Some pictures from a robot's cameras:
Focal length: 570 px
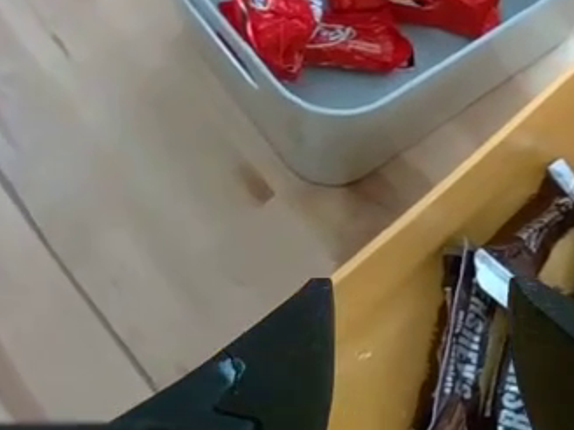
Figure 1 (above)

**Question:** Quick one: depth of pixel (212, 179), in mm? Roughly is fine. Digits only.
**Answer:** 261

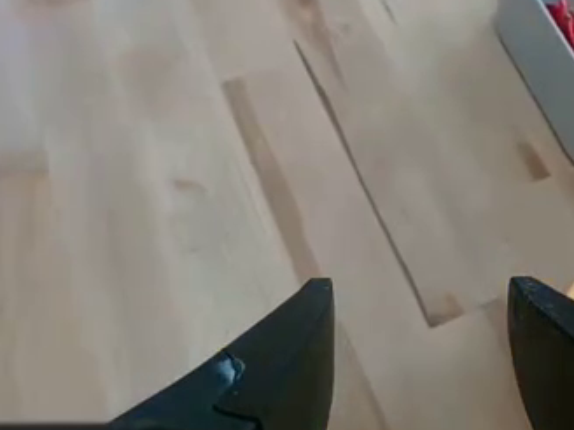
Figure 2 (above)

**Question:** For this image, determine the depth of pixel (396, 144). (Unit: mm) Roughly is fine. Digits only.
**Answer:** 275

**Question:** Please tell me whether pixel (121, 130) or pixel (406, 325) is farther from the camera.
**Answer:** pixel (121, 130)

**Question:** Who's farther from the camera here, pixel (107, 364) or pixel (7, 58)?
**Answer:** pixel (7, 58)

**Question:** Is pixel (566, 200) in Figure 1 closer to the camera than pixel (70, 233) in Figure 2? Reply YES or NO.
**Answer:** YES

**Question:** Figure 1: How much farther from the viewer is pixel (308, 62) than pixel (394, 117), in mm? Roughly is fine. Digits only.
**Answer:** 62

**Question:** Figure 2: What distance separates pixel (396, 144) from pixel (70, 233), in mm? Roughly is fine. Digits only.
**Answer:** 154

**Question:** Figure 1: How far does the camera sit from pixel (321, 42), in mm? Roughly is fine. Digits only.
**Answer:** 256

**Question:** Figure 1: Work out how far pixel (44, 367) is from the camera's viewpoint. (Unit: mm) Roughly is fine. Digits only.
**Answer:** 236

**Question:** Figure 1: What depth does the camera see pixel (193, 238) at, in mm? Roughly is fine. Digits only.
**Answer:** 251

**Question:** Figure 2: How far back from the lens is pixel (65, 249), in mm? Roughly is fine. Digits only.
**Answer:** 269

